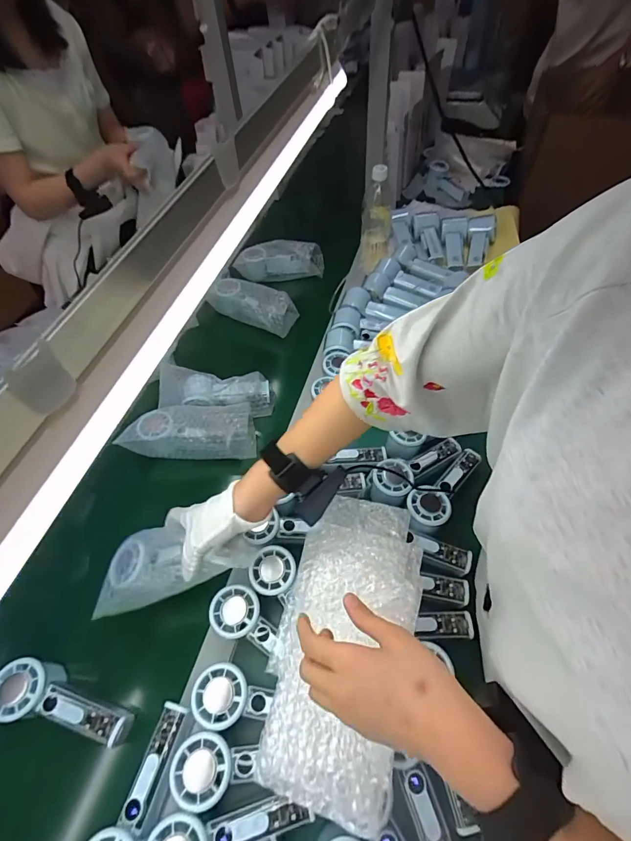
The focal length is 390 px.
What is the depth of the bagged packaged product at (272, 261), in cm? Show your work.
Endpoints: (233, 266), (323, 255)
Actual size ≈ 21.0 cm
Apparent size = √((323 - 233)² + (266 - 255)²) = 91 px
Depth = focal length · actual size / apparent size = 390 · 21.0 / 91 = 90.0 cm
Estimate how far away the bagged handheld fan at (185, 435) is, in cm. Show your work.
Endpoints: (113, 441), (257, 441)
Actual size ≈ 23.7 cm
Apparent size = 257 - 113 = 144 px
Depth = focal length · actual size / apparent size = 390 · 23.7 / 144 = 64.2 cm
